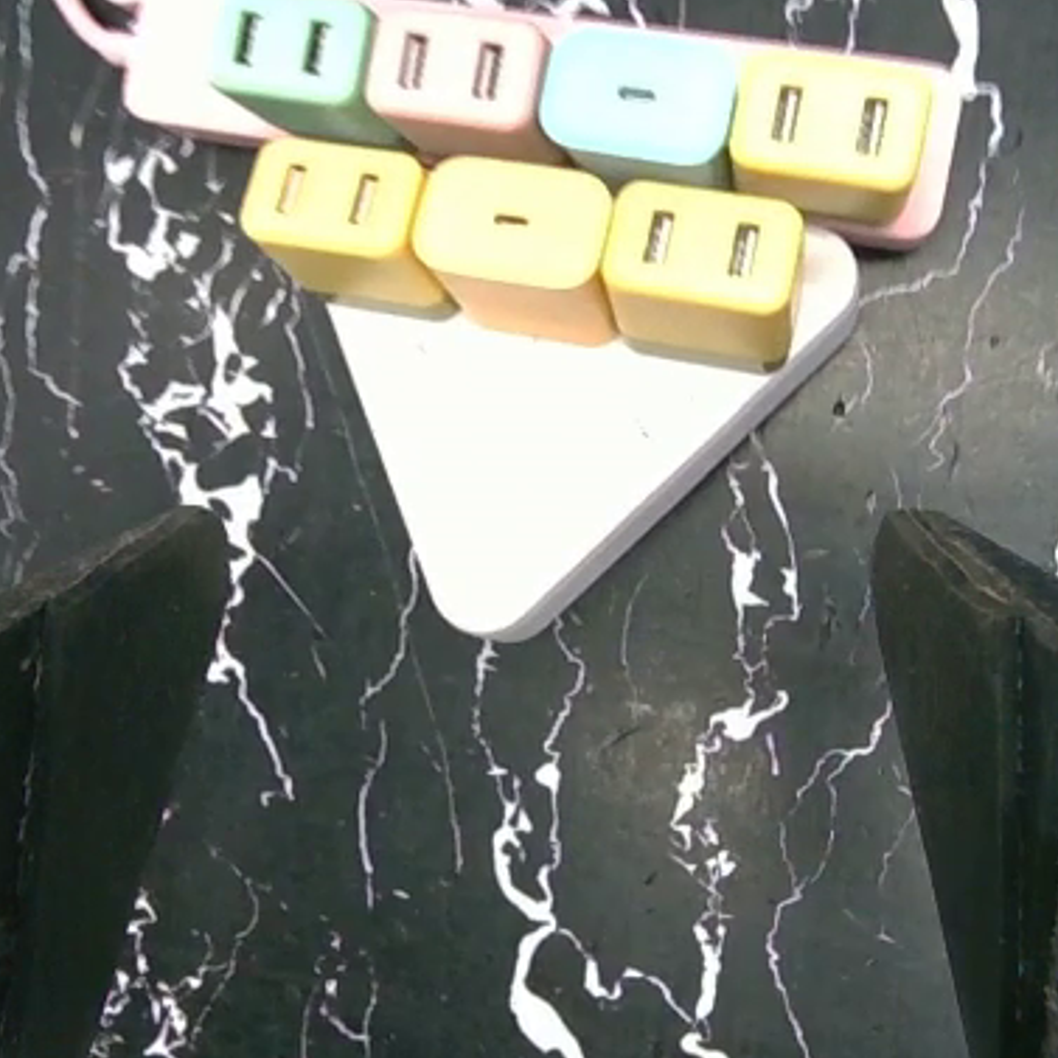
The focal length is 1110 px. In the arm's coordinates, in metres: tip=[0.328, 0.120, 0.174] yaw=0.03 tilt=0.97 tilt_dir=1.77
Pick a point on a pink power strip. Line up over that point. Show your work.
Pink power strip: at (172, 96)
Spot straight below the gripper: (704, 501)
Error right in the picture ≈ -0.146 m
Error up in the picture ≈ 0.114 m
Picture right, in the arm's axes = (cos(yaw), sin(yaw)) = (cos(0.03), sin(0.03)) = (1.000, 0.030)
Picture up, in the arm's axes = (-sin(yaw), cos(yaw)) = (-0.030, 1.000)
Move = error right × picture right + error up × picture up = -0.146 × (1.000, 0.030) + 0.114 × (-0.030, 1.000) = (-0.149, 0.110) m
Goal = tip + move = (0.328, 0.120) + (-0.149, 0.110) = (0.179, 0.230) m
Length of the move = √((-0.149)² + 0.110²) = 0.185 m
Already lined up (within 0.02 m)? 0.185 ≥ 0.02, so no
